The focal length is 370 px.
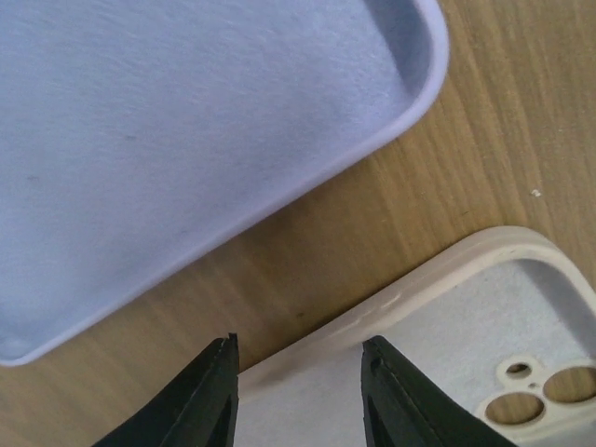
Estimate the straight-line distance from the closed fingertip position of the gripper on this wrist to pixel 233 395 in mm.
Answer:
20

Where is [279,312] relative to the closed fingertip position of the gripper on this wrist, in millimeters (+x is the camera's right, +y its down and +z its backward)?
(-6, -10, -9)

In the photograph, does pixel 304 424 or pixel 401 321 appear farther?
pixel 304 424

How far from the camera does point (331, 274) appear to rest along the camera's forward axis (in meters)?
0.10

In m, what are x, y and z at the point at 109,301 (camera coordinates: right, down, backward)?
(-0.052, 0.021, -0.101)

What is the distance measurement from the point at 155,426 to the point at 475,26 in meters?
0.09

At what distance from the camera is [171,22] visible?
6.8cm

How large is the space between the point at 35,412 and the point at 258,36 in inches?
6.48

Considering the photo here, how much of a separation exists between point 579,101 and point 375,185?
0.138 ft

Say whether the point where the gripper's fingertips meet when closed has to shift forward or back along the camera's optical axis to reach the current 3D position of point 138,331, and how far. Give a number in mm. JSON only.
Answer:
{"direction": "forward", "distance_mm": 19}

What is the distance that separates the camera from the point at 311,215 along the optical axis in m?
0.09

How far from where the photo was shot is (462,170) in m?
0.08

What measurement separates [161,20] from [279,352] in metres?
0.09

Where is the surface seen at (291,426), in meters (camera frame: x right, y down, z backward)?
(-0.002, 0.067, -0.122)

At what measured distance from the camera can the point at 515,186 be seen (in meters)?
0.08

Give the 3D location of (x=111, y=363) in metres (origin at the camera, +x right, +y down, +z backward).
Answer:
(-0.063, 0.047, -0.124)

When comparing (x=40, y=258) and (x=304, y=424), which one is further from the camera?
(x=304, y=424)

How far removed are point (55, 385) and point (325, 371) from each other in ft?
0.34

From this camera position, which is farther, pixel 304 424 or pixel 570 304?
pixel 304 424

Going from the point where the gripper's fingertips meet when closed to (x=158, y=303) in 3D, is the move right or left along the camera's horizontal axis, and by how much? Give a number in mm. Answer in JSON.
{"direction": "left", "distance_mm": 42}

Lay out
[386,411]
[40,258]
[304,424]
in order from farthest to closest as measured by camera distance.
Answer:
[304,424]
[40,258]
[386,411]

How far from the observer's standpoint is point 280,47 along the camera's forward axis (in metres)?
0.07

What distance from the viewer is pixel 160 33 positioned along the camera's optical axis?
69mm

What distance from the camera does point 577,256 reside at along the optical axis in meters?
0.09

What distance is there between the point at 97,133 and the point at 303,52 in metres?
0.05

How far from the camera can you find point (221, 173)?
0.08 metres

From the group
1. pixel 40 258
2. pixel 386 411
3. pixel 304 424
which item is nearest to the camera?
pixel 386 411
